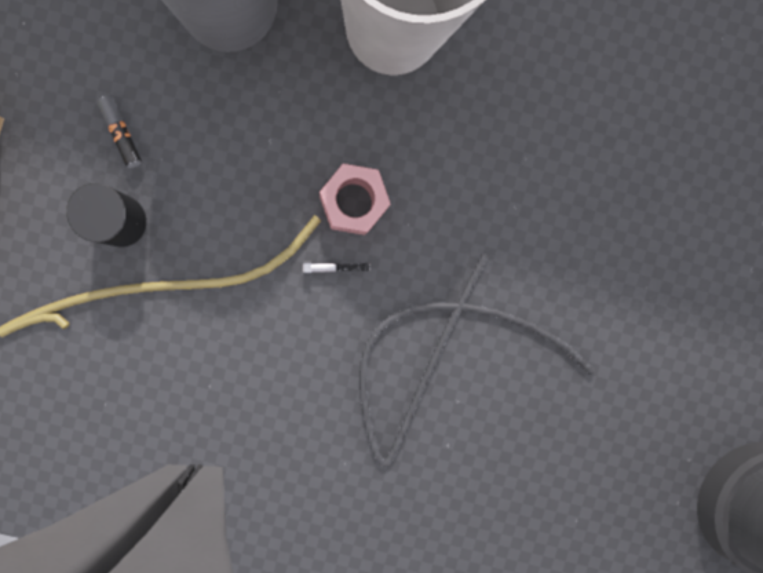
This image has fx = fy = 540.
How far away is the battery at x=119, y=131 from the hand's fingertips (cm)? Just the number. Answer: 26.4
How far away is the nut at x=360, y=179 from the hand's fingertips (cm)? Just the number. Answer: 23.5
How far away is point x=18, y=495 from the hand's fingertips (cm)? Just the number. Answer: 27.6
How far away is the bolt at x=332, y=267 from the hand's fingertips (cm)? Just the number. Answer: 21.4
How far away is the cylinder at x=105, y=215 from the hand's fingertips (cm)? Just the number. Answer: 21.0
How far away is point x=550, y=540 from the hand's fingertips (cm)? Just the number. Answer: 30.9
